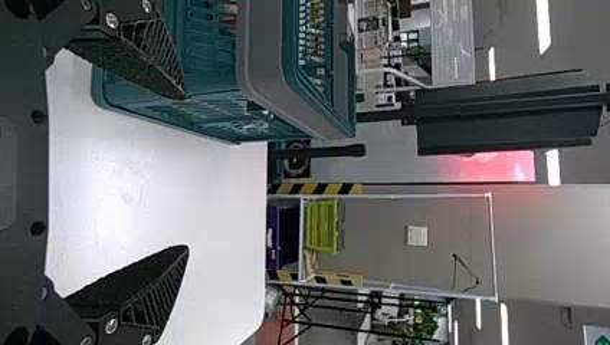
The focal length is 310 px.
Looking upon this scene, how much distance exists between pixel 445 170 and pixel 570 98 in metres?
0.929

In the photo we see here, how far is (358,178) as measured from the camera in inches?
90.05

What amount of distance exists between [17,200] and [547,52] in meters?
4.824

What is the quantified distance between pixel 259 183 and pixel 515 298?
1.920m

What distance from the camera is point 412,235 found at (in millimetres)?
2089

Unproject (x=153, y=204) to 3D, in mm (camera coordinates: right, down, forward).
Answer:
(-218, 47, 434)

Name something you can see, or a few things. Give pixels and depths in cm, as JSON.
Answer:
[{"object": "basket", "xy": [266, 65], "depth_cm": 27.9}]

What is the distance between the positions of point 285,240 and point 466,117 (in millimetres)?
1285

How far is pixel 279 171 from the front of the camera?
2512 millimetres

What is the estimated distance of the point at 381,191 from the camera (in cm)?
222.3

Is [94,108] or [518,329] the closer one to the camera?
[94,108]

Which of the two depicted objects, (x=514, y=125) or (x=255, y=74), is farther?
(x=514, y=125)

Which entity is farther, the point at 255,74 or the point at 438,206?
the point at 438,206

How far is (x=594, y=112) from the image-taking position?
4.124 ft

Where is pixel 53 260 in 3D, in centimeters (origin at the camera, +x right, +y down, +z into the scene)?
(-25.8, 9.1, 31.2)

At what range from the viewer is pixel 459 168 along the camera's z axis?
6.843ft

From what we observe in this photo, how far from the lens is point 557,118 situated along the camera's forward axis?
51.21 inches

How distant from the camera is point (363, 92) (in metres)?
1.779
